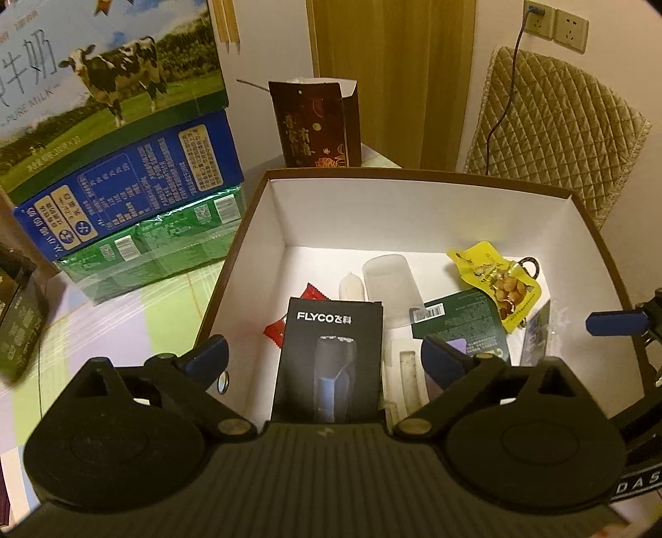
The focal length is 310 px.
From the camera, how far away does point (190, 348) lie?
296 mm

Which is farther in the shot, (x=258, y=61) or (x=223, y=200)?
(x=258, y=61)

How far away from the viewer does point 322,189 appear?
0.993 ft

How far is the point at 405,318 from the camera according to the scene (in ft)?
0.98

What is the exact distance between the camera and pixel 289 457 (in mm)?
52

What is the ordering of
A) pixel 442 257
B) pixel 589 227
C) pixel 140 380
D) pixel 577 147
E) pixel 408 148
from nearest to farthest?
pixel 140 380 < pixel 589 227 < pixel 442 257 < pixel 577 147 < pixel 408 148

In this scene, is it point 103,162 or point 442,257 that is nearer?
point 103,162

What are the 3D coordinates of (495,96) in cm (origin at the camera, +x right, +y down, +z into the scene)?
(44.4, -44.9, 64.4)

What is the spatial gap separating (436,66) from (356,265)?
0.61 meters

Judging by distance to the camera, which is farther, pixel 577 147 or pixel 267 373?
pixel 577 147

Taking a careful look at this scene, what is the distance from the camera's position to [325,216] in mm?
330

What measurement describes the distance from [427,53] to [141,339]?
0.79 metres

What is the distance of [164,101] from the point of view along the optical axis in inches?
8.64

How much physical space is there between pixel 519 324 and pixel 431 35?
666mm

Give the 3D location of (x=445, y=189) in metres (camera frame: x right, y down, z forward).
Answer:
(0.115, -0.075, 0.284)

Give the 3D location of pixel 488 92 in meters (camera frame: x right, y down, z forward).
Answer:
(0.431, -0.466, 0.656)

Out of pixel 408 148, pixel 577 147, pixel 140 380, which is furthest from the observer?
pixel 408 148

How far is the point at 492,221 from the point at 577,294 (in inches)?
5.05

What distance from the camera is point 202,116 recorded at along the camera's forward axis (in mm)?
247

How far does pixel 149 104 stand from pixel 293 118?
211 mm

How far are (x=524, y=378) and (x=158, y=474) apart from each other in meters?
0.10

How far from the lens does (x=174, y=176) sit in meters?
0.28

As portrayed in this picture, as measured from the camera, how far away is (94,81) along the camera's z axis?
173 millimetres
